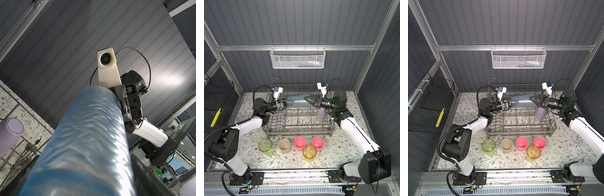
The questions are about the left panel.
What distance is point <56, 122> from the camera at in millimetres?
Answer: 718
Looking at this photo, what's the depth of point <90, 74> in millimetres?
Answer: 680
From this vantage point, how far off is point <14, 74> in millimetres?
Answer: 606
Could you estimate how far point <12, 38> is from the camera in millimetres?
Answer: 548
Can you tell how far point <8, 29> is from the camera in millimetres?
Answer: 514
